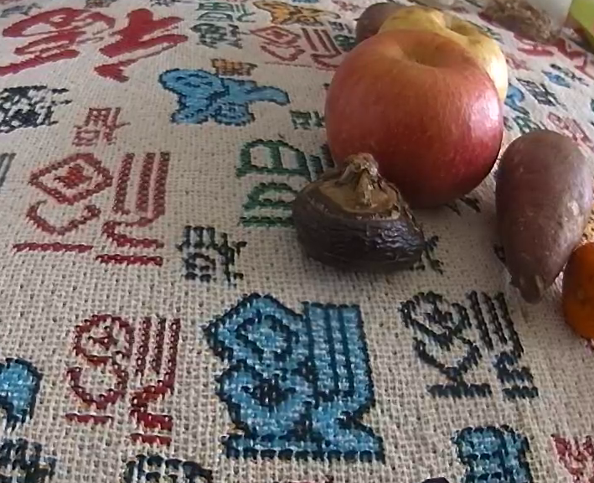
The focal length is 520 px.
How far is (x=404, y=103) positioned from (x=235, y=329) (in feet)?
0.293

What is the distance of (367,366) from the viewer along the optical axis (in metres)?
0.138

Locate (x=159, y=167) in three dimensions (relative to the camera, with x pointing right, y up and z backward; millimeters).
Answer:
(-50, 29, -188)

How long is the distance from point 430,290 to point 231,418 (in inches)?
3.08

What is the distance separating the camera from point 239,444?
11.5cm

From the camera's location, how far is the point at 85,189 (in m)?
0.174

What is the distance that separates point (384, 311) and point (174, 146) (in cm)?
10.5

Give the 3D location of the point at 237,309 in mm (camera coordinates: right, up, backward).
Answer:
(-17, -19, -144)

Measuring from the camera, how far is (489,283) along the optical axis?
0.560 ft

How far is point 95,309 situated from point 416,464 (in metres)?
0.097

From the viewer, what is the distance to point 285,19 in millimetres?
332

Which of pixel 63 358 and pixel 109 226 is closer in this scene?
pixel 63 358

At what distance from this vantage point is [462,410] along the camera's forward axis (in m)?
0.133

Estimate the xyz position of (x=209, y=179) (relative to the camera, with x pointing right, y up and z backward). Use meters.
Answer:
(-0.031, 0.023, -0.187)

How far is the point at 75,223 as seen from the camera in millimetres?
160

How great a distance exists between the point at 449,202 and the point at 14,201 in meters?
0.157

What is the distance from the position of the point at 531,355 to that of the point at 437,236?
0.054 m

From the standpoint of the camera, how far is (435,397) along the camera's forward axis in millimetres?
135

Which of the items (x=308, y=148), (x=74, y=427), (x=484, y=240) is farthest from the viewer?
(x=308, y=148)

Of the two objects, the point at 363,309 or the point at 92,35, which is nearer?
the point at 363,309

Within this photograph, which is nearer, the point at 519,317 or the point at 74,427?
the point at 74,427

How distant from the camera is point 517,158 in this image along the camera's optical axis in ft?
0.586

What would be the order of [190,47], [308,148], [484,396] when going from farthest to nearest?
[190,47], [308,148], [484,396]
